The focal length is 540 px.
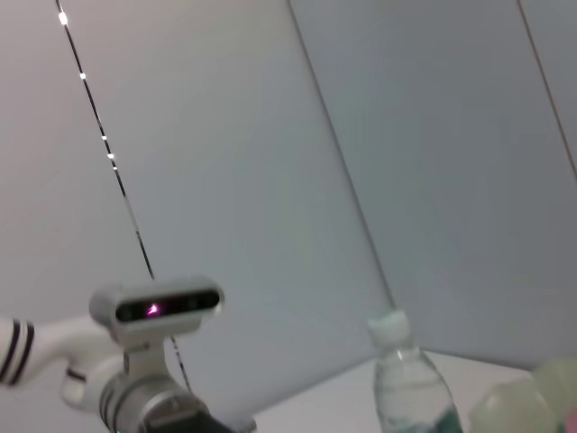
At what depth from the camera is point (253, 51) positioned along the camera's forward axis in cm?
88.9

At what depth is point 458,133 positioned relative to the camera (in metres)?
0.661

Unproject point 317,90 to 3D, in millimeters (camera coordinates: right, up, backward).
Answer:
(39, 214, -918)

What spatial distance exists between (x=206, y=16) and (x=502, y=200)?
53.7 centimetres

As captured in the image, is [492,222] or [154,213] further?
[154,213]

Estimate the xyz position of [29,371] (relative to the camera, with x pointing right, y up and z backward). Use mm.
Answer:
(-219, -127, -455)

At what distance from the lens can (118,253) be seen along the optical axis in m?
0.778

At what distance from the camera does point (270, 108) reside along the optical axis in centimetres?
88.7

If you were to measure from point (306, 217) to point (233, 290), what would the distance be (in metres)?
0.168

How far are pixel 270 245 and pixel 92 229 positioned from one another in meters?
0.264

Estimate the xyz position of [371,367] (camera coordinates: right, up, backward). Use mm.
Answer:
(122, -237, -867)

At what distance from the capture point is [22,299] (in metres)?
0.725

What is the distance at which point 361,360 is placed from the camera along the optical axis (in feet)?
2.975

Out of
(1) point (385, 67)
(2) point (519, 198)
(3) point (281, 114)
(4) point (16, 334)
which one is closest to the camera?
(4) point (16, 334)

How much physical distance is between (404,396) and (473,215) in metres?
0.338

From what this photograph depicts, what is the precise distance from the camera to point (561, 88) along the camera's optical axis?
0.524 metres

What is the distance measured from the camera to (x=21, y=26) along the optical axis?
779mm

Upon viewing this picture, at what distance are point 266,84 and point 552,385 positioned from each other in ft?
1.970

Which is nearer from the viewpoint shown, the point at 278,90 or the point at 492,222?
the point at 492,222

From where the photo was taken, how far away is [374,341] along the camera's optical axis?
421 millimetres

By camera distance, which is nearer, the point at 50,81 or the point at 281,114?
the point at 50,81

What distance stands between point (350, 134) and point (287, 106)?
11.5 centimetres

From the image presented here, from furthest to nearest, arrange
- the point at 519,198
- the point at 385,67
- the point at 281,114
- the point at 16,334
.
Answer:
the point at 281,114
the point at 385,67
the point at 519,198
the point at 16,334
